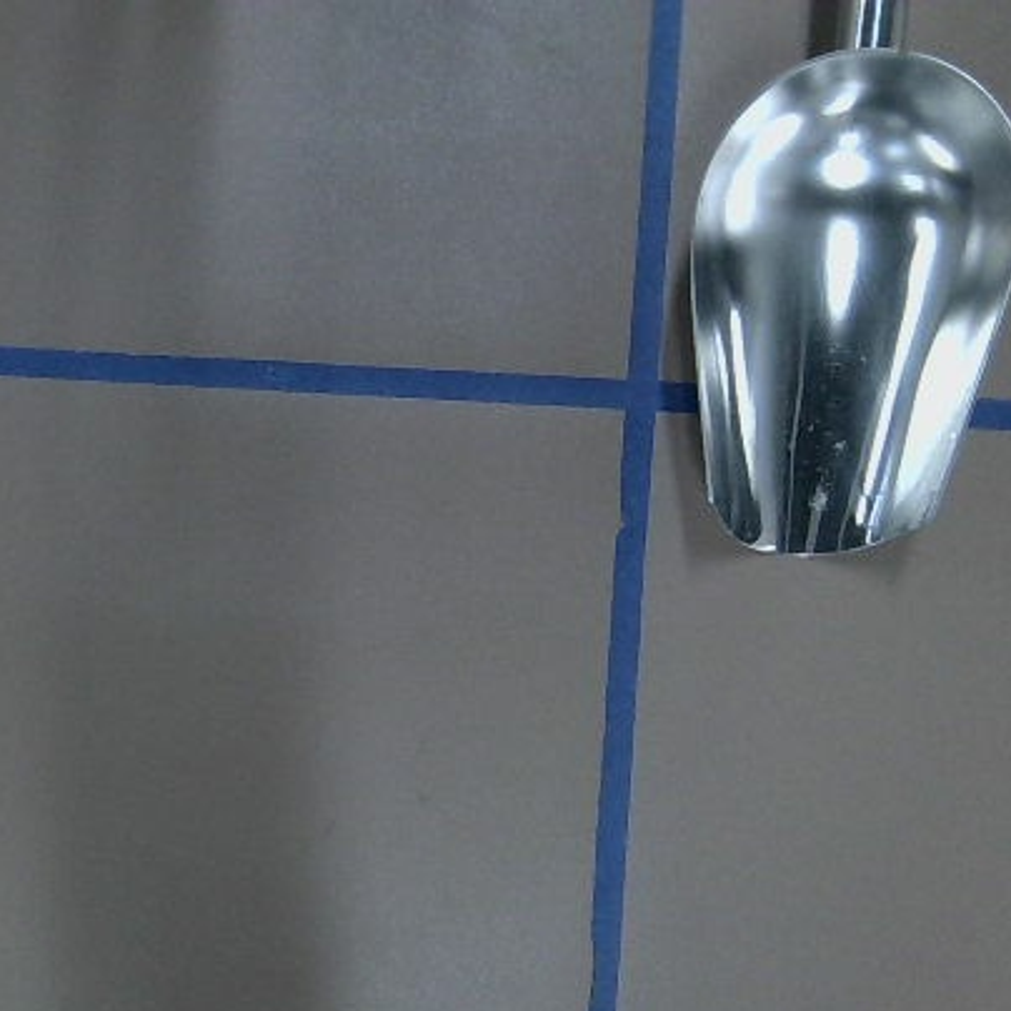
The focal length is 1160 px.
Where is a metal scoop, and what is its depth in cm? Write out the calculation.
Pixel: (849, 304)
Edge pixels: (753, 549), (918, 53)
Apparent size = sqrt((918 - 753)**2 + (549 - 53)**2) = 523 px
Physical size ~ 15.7 cm
Distance from the camera = focal length * physical size / apparent size = 1160 * 15.7 / 523 = 34.8 cm
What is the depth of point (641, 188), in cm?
38.6
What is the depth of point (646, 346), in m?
0.385
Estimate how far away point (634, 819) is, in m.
0.382
